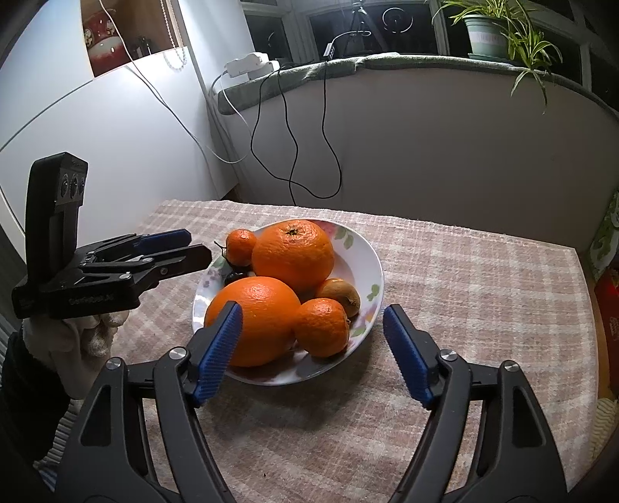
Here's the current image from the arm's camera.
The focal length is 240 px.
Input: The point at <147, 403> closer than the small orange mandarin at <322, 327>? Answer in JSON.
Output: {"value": false}
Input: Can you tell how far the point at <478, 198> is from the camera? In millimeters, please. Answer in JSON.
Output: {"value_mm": 457}
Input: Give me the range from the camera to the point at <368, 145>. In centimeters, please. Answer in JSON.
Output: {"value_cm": 50.0}
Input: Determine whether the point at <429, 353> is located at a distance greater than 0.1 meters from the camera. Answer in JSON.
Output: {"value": false}
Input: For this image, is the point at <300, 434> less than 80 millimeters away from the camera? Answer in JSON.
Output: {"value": false}
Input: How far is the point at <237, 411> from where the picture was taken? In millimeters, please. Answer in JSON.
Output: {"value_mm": 156}
